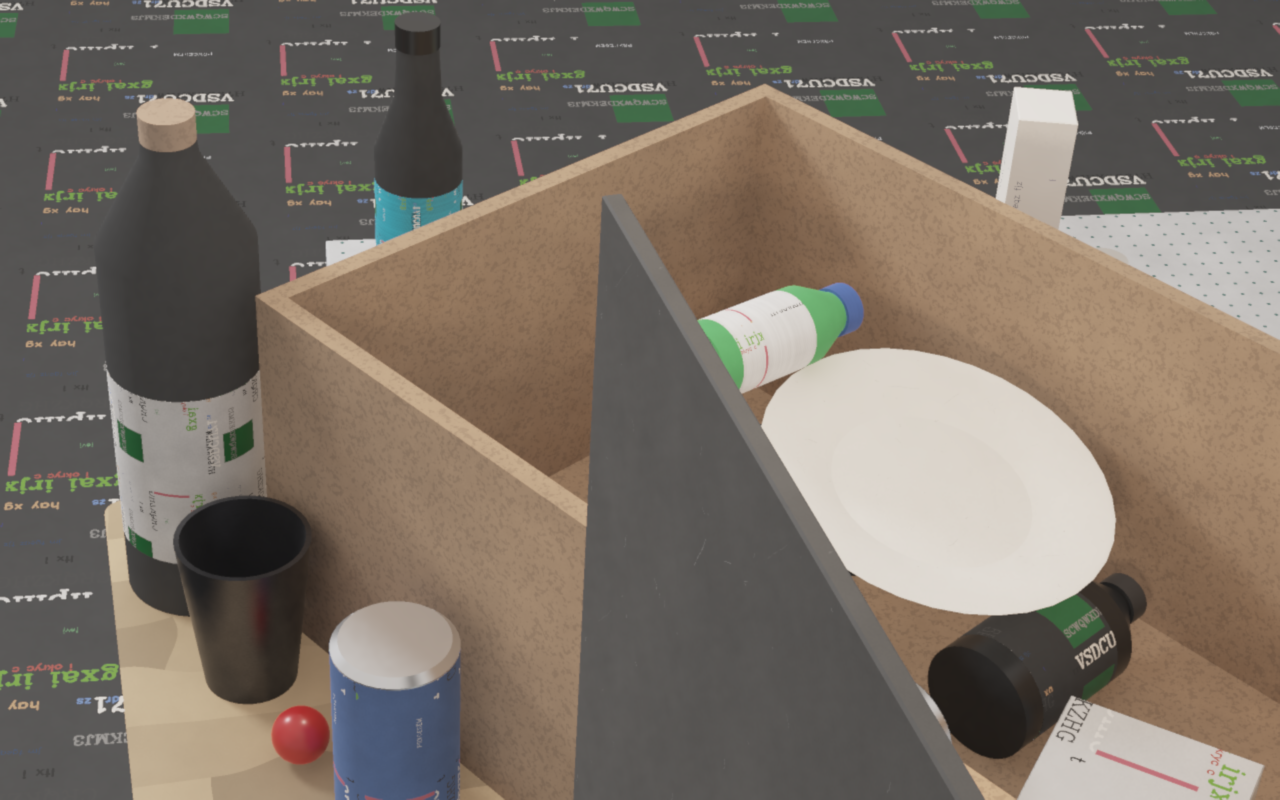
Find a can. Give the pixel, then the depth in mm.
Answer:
(396, 704), 1097 mm

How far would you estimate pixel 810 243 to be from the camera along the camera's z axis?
1432 millimetres

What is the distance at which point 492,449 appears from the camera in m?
1.09

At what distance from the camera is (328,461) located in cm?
119.8

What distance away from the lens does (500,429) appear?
137.2 centimetres

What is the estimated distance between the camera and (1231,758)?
115.7cm

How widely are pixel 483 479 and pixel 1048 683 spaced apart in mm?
343

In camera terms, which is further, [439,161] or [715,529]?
[439,161]

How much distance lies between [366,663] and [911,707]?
52.9 centimetres

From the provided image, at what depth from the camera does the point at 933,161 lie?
3.38 m

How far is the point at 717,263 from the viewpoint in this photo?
4.776 ft

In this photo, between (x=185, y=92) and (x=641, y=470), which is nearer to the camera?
(x=641, y=470)

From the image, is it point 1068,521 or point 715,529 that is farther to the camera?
point 1068,521

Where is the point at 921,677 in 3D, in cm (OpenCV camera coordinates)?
(16.4, 16.2, 129.0)

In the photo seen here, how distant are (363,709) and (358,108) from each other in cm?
241.4

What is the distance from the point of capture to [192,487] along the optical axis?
1.25 metres

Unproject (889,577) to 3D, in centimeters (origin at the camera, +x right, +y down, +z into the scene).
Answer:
(13.2, 9.4, 116.9)

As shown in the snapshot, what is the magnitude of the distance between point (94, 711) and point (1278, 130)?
213.3 cm
